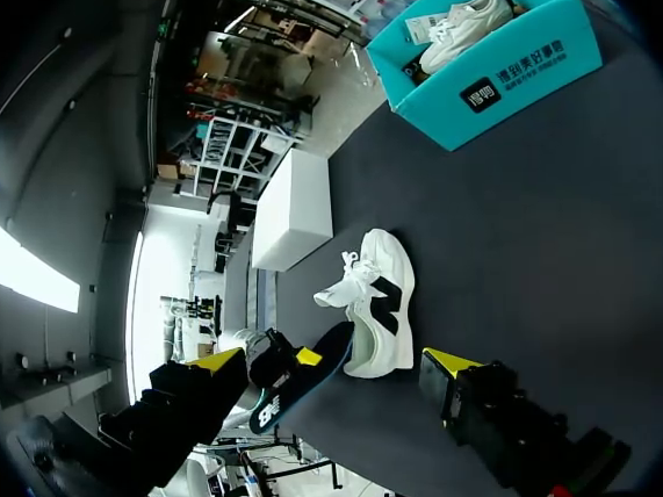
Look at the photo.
[INFO] excess range of the shoe near <377, 297> relative to the insole near <295, 384>: 66 millimeters
[INFO] excess range of the surface at <245, 67> relative to the surface at <229, 120>: 1170 millimeters
[INFO] excess range of the surface at <312, 145> relative to the surface at <440, 193>: 2678 millimeters
[INFO] closer: the surface at <337, 390> or the surface at <516, 217>: The surface at <516, 217>
[INFO] depth reading for the surface at <338, 177>: 740 millimeters
